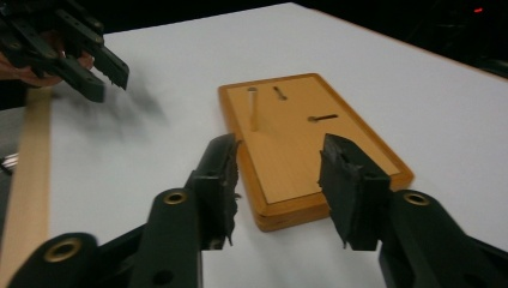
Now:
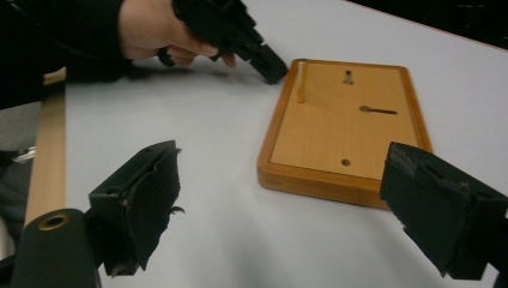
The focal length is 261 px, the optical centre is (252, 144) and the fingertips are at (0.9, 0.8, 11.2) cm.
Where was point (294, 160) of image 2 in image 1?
[288, 192]
